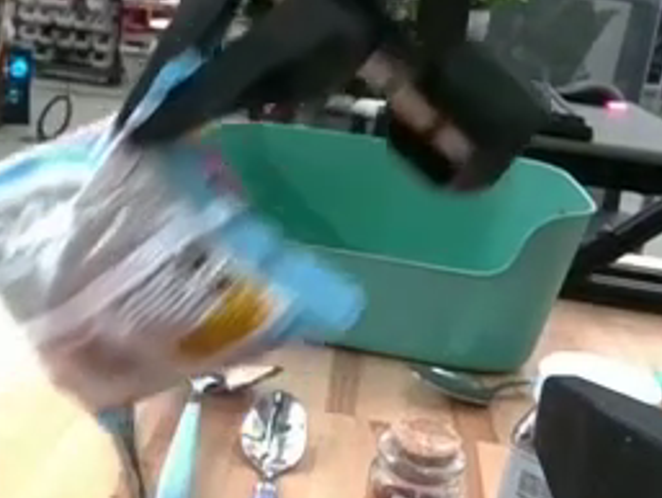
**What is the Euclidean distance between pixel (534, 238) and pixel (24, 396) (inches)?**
About 12.0 inches apart.

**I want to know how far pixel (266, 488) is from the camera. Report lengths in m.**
It's roughly 0.394 metres from the lens.

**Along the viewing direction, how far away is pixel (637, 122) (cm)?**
It's 150.0 centimetres away.

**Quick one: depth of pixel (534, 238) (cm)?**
Roughly 50.3 centimetres from the viewpoint.

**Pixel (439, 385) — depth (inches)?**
Pixel (439, 385) sits about 21.2 inches away.

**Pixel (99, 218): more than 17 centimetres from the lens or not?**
yes

